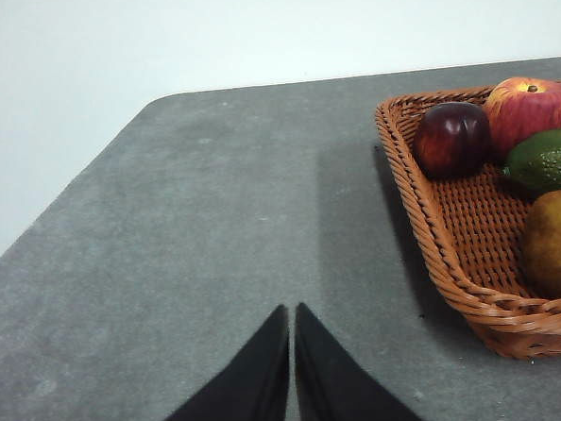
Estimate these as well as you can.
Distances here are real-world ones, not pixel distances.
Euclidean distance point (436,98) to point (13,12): 0.656 metres.
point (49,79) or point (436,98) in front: Point (436,98).
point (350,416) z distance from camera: 0.070 metres.
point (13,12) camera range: 0.678 metres.
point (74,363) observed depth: 0.264 metres.
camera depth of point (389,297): 0.277 metres.
